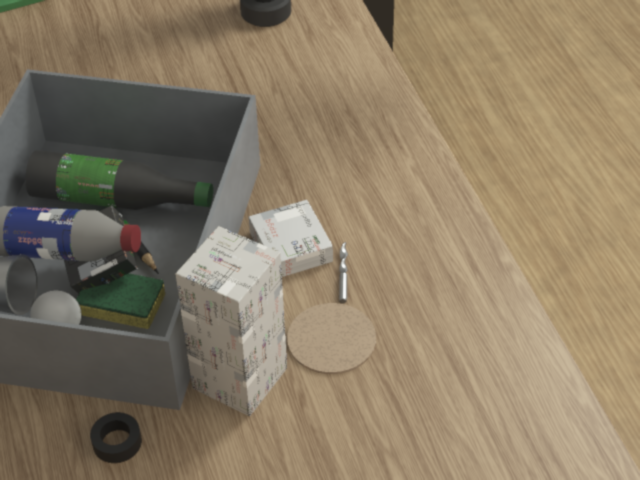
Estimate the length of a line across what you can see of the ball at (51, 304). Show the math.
Physical size ≈ 5.1 cm
Endpoints: (34, 302), (79, 309)
Size in the image = √((79 - 34)² + (309 - 302)²) = 46 px
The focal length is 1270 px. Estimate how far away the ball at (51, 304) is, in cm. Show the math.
Distance from the camera = focal length · physical size / size in the image = 1270 · 5.1 / 46 = 140.8 cm
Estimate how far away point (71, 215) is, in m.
1.421
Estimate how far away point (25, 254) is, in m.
1.439
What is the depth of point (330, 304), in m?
1.501
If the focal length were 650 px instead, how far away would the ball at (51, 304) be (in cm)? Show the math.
Distance from the camera = focal length · physical size / size in the image = 650 · 5.1 / 46 = 72.1 cm
